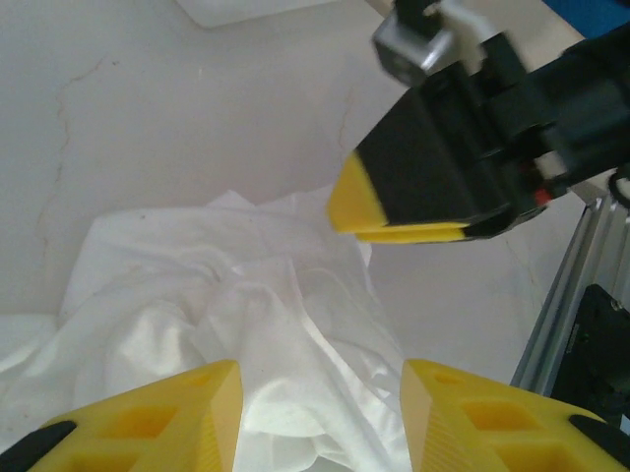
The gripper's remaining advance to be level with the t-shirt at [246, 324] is 7.7 centimetres.
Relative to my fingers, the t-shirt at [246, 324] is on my left.
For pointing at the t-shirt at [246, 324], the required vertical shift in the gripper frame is down.
